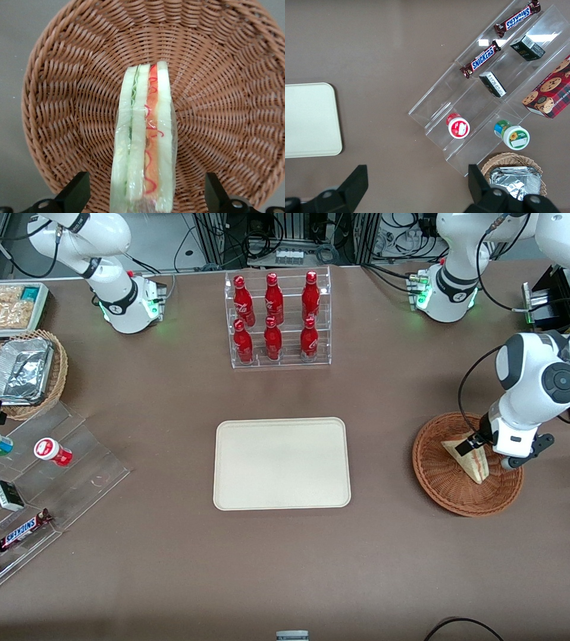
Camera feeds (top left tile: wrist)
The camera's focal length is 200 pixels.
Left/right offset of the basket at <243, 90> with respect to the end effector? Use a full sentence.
The TCP must translate sideways to align with the basket at <243, 90>, by 4.3 inches to the right.
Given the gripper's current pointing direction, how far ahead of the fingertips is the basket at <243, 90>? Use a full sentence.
Depth-wise, along the approach, the basket at <243, 90> lies in front of the fingers by 3.4 inches.
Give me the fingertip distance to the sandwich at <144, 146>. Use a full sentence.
The sandwich at <144, 146> is located 1.1 inches from the end effector's fingertips.
